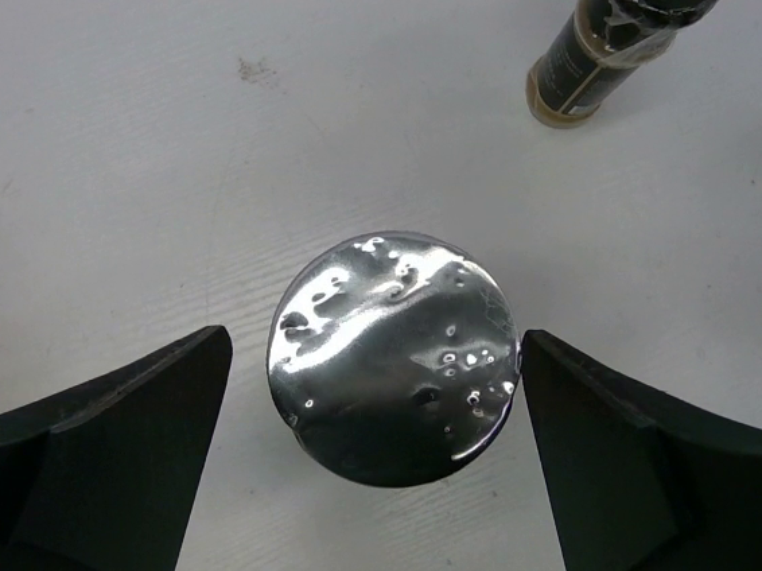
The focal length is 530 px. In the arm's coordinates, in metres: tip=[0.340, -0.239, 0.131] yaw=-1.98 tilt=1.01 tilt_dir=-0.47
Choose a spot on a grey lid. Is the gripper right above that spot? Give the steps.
Grey lid: at (393, 356)
Where the gripper would land: (375, 340)
Offset right in the picture ~ 0.002 m
Offset up in the picture ~ -0.004 m
Picture right, in the arm's axes = (cos(yaw), sin(yaw)) = (cos(-1.98), sin(-1.98)) = (-0.398, -0.917)
Picture up, in the arm's axes = (-sin(yaw), cos(yaw)) = (0.917, -0.398)
Move = offset right * picture right + offset up * picture up = 0.002 * (-0.398, -0.917) + (-0.004) * (0.917, -0.398) = (-0.004, 0.000) m
Goal = tip + move = (0.340, -0.239) + (-0.004, 0.000) = (0.336, -0.239) m
Length of the move = sqrt((-0.004)**2 + 0.000**2) = 0.004 m
Lined up (within 0.02 m)? 0.004 < 0.02, so yes
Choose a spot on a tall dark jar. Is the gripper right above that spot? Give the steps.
Tall dark jar: at (613, 32)
Where the gripper would land: (375, 340)
Offset right in the picture ~ 0.086 m
Offset up in the picture ~ 0.113 m
Picture right, in the arm's axes = (cos(yaw), sin(yaw)) = (cos(-1.98), sin(-1.98)) = (-0.398, -0.917)
Picture up, in the arm's axes = (-sin(yaw), cos(yaw)) = (0.917, -0.398)
Move = offset right * picture right + offset up * picture up = 0.086 * (-0.398, -0.917) + 0.113 * (0.917, -0.398) = (0.069, -0.124) m
Goal = tip + move = (0.340, -0.239) + (0.069, -0.124) = (0.409, -0.363) m
Length of the move = sqrt(0.069**2 + (-0.124)**2) = 0.142 m
Lined up (within 0.02 m)? 0.142 >= 0.02, so no
